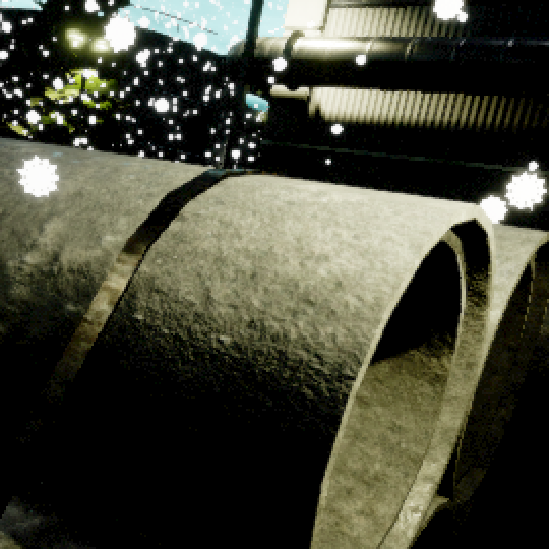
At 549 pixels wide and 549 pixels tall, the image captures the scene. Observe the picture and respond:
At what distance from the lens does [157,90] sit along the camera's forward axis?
4000cm

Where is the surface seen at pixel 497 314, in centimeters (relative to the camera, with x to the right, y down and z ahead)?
(131, 27, 419)

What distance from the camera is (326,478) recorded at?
2.26 metres

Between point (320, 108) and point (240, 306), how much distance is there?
46.0ft

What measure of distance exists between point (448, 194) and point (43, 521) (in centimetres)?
1291

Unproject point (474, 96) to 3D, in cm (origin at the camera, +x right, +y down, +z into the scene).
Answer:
(387, -343, 1443)

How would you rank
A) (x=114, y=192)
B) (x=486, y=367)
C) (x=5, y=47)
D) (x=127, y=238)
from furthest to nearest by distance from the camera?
(x=5, y=47)
(x=486, y=367)
(x=114, y=192)
(x=127, y=238)

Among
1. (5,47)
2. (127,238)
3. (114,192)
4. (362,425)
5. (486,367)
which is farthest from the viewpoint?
(5,47)

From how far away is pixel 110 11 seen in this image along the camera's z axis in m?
35.3

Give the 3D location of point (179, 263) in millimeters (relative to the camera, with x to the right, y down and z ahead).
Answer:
(-411, -41, 2778)

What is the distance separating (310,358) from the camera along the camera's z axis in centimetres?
237

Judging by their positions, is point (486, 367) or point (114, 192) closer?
point (114, 192)

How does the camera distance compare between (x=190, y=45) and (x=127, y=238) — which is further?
(x=190, y=45)

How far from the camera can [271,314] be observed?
2.51m

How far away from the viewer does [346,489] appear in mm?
3923

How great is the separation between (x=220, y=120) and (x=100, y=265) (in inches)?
1674

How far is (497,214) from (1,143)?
306 cm

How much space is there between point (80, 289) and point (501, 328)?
13.4ft

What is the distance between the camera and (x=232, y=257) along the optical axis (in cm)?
272

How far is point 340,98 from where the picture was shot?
51.8 feet

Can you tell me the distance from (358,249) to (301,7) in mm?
14679

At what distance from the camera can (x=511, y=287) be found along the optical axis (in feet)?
14.0
